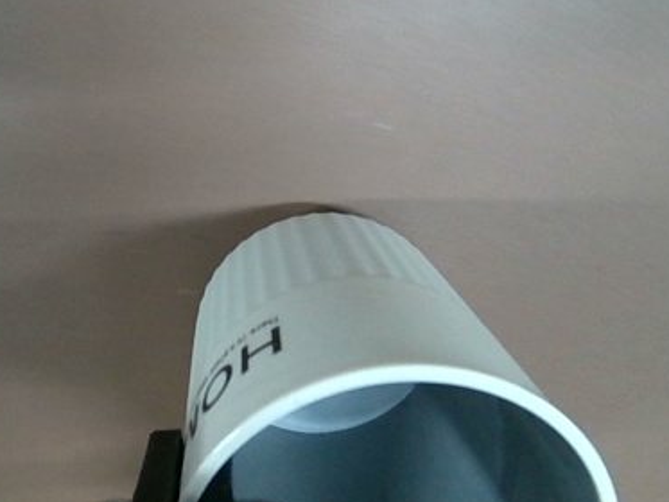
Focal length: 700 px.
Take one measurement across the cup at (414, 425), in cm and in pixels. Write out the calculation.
Real size ≈ 7.4 cm
Edge pixels: (185, 425), (574, 425)
Size in pixels = 574 - 185 = 389 px
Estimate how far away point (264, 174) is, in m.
0.21
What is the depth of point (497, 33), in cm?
19.6
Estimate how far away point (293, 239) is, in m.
0.19
